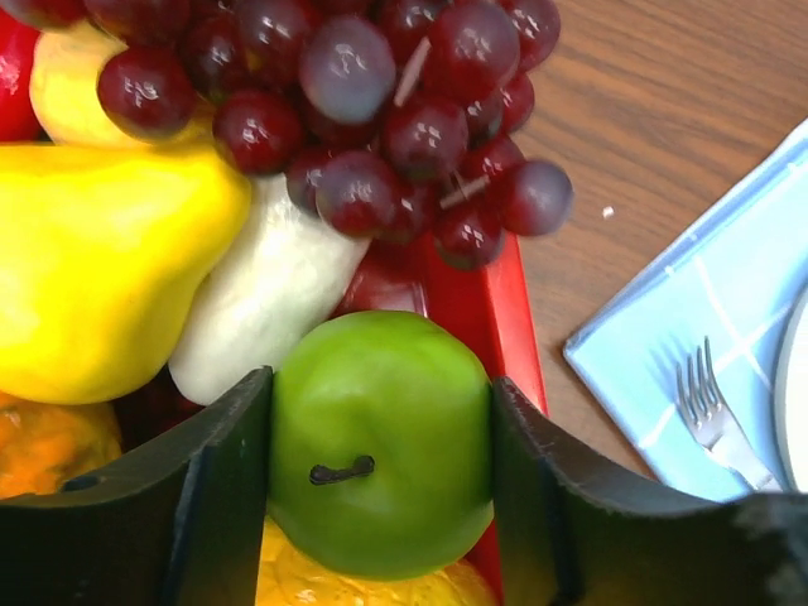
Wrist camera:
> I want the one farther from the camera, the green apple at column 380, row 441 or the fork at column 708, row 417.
the fork
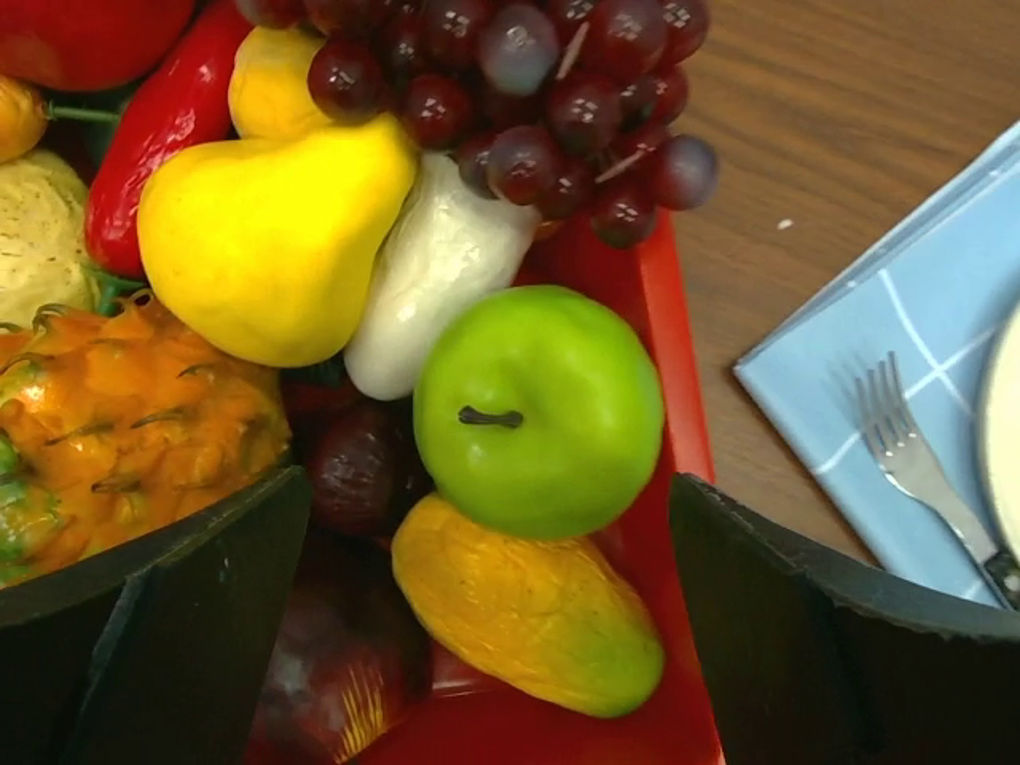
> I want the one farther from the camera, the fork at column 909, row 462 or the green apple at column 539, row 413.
the fork
